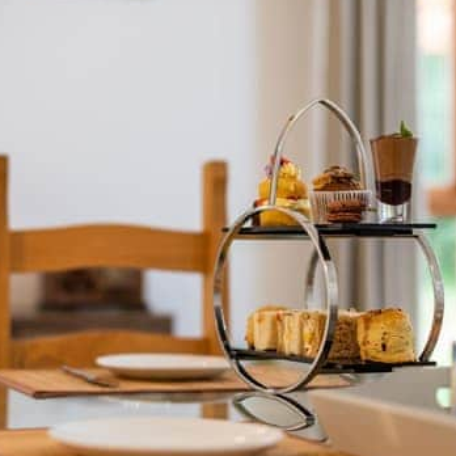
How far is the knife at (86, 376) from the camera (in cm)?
165.6
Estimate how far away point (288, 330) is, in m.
1.373
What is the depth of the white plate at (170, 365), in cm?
170.6
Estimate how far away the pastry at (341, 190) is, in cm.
136.0
